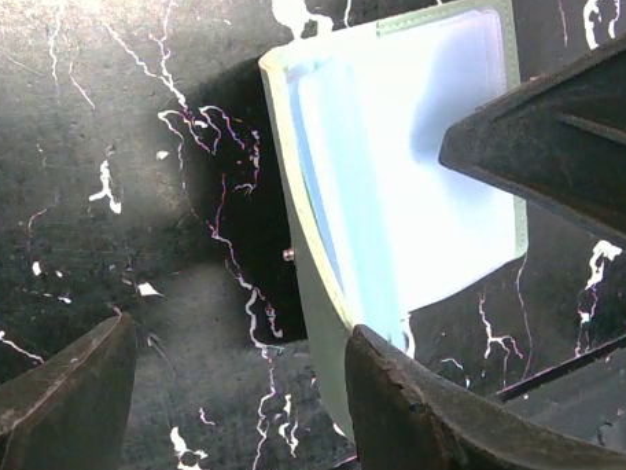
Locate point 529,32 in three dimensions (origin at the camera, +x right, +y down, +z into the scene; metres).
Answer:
(0.080, -0.076, 0.237)

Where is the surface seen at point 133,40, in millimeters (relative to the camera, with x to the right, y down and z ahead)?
(-51, -56, 167)

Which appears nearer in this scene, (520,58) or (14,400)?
(14,400)

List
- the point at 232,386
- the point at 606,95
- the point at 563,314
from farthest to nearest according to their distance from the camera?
the point at 563,314 → the point at 232,386 → the point at 606,95

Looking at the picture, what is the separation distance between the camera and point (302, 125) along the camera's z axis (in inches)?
7.72

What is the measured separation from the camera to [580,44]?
0.824ft

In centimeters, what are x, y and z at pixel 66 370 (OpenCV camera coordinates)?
(-4.5, 2.5, 10.4)

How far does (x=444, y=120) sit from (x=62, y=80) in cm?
13.4

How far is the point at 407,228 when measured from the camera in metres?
0.226

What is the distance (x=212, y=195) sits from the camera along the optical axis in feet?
0.619

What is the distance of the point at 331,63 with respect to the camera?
7.75 inches

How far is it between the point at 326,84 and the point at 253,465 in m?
0.140

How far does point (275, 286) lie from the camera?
207 millimetres

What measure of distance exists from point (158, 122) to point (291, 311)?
81 mm

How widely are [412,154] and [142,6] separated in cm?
10.6

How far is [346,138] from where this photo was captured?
20.6 cm

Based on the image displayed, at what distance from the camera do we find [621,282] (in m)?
0.300

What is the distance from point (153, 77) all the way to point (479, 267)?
0.151 meters

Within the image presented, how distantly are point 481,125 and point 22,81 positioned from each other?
0.422 feet

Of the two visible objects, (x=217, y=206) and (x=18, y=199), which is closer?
(x=18, y=199)

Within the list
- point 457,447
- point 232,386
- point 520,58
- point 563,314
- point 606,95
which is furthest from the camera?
point 563,314

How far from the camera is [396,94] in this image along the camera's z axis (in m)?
0.213

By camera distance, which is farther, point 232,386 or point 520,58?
point 520,58
